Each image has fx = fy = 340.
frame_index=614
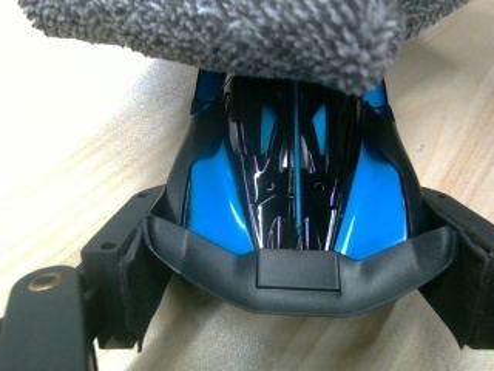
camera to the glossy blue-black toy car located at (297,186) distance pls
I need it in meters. 0.072
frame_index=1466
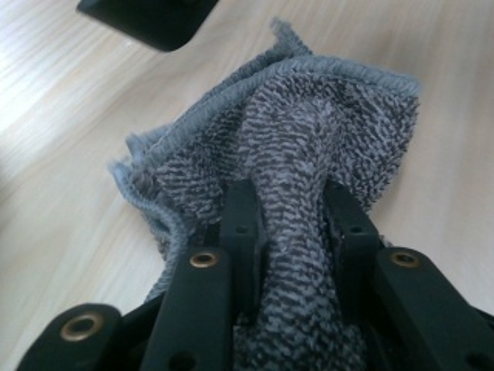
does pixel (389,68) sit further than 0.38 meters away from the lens no
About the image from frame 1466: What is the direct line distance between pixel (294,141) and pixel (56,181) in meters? 0.102
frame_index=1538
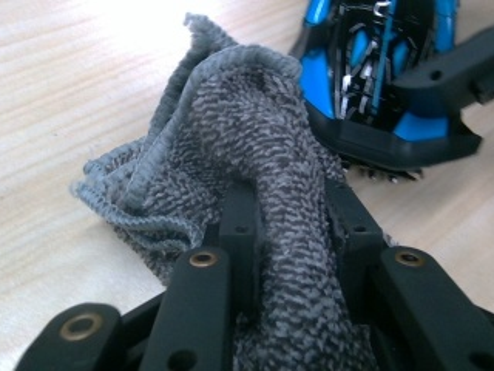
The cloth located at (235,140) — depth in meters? 0.078
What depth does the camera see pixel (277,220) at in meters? 0.071
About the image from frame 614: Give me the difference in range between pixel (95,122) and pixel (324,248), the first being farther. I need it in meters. 0.065
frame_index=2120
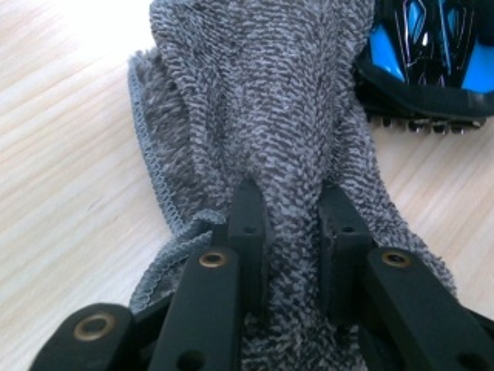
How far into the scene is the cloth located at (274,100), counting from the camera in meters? 0.087
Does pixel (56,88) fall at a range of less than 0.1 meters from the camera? no
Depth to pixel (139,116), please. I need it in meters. 0.116
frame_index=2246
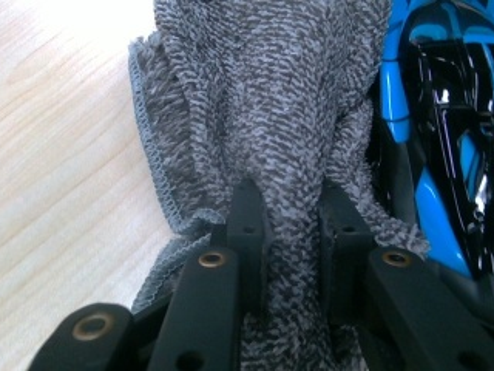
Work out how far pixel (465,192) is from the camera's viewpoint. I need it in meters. 0.099
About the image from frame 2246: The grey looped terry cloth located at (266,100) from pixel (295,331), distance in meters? 0.056
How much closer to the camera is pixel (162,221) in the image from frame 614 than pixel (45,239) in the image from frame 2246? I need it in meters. 0.055
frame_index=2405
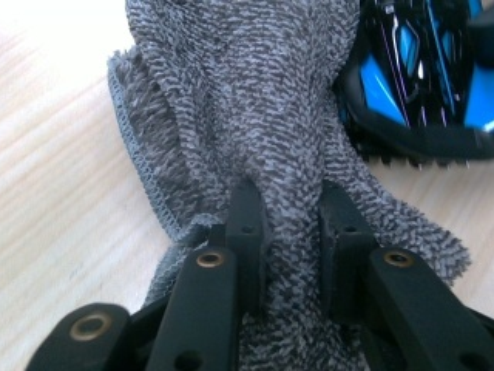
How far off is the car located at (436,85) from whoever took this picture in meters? 0.116
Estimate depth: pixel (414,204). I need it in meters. 0.129
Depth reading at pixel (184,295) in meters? 0.058
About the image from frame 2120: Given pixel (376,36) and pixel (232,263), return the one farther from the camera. pixel (376,36)
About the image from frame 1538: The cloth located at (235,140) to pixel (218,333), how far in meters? 0.044
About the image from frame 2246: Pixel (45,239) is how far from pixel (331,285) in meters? 0.108
